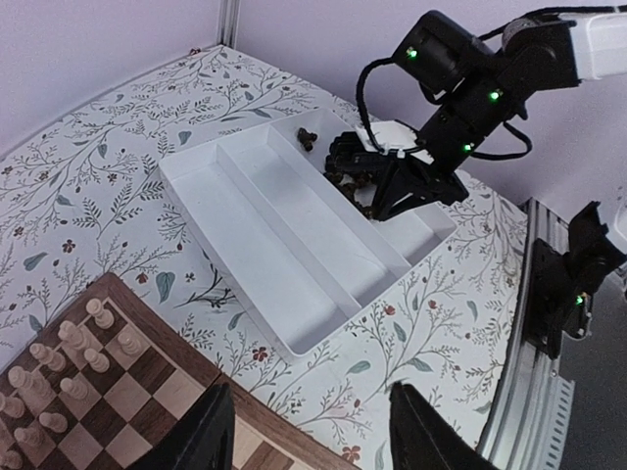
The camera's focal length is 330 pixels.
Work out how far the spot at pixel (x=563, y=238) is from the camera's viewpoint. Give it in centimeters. 49.7 centimeters
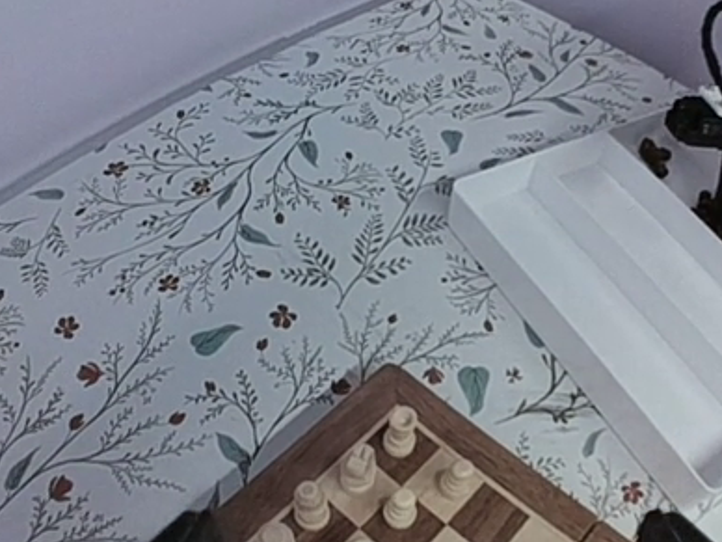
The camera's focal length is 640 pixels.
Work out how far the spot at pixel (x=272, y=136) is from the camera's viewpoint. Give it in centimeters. 50.4 centimeters
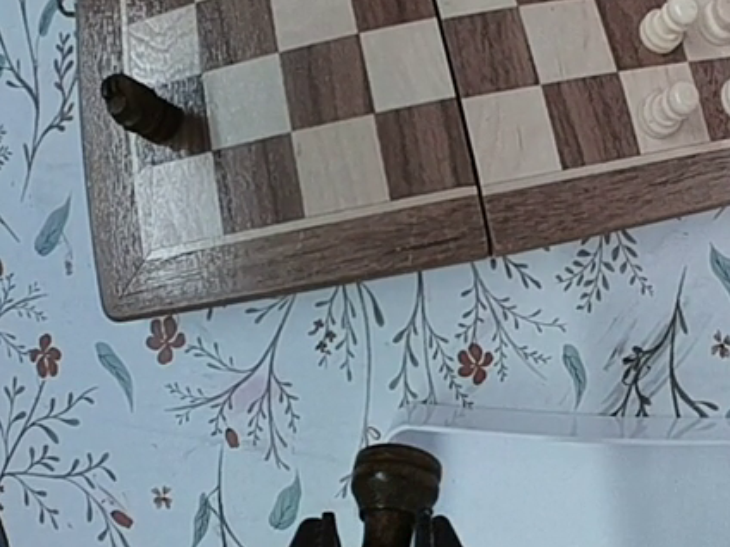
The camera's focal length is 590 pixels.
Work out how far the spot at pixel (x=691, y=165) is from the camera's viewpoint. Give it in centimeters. 18.2 centimeters
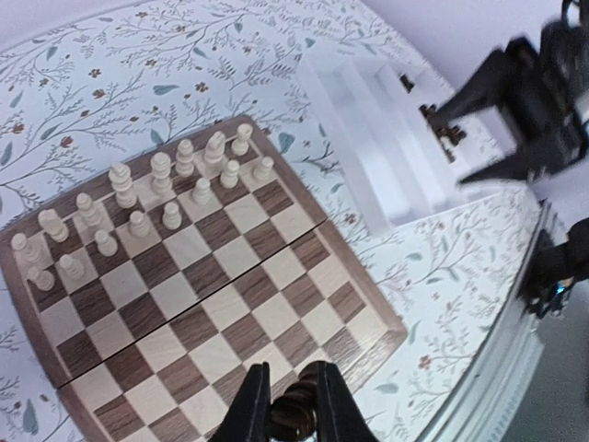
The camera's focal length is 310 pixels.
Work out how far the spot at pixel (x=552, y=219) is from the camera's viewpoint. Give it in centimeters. 53.1 centimeters
